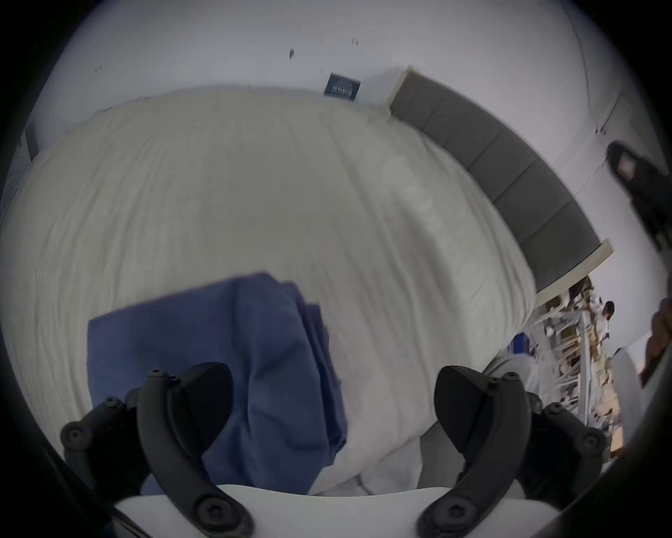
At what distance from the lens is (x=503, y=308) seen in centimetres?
33.2

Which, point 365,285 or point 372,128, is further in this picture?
point 372,128

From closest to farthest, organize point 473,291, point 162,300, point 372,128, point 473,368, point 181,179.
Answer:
point 162,300 → point 181,179 → point 473,368 → point 473,291 → point 372,128

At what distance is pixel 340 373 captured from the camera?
0.592ft

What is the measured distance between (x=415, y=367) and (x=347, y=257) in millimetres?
161

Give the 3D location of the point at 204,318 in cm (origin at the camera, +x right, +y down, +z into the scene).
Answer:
(-11.8, 4.3, 15.1)

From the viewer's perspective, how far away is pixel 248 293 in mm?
172

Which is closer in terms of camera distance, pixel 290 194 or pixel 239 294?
pixel 239 294

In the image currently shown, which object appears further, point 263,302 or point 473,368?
point 473,368

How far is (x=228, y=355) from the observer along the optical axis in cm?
14.6

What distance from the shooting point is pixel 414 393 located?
0.194 meters

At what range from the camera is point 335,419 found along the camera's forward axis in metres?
0.151

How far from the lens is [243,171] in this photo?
24.9cm

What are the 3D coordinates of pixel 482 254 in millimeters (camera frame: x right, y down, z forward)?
(345, -38, 390)

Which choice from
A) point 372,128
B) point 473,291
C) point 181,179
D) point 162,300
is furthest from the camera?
point 372,128

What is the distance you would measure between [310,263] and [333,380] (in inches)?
5.01

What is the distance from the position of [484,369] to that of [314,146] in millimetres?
529

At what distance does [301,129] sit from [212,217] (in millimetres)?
318

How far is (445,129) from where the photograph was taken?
594 mm

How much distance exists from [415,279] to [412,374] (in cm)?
13.3

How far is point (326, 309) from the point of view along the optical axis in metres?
0.206

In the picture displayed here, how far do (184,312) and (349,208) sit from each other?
0.827 feet

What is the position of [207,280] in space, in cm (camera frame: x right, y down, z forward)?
(-12.5, 1.0, 16.8)
